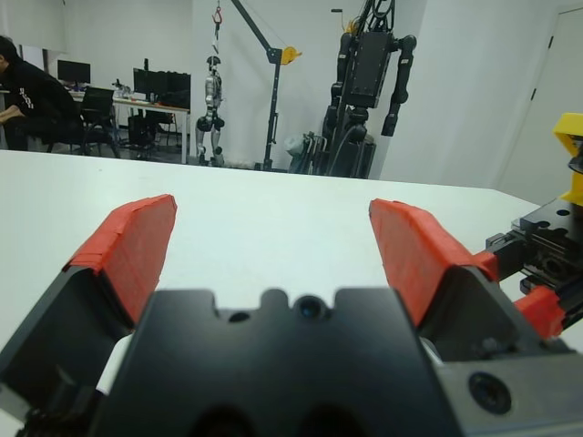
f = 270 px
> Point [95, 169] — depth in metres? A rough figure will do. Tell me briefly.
About 0.6 m from the camera.
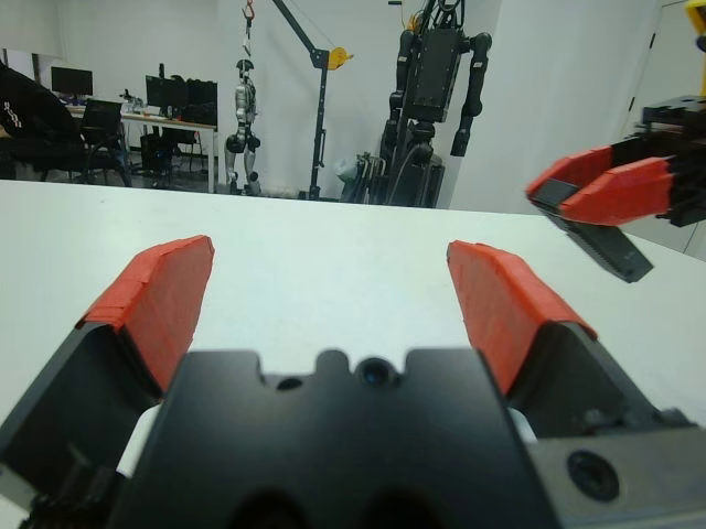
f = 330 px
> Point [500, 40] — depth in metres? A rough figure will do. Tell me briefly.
About 2.9 m from the camera.
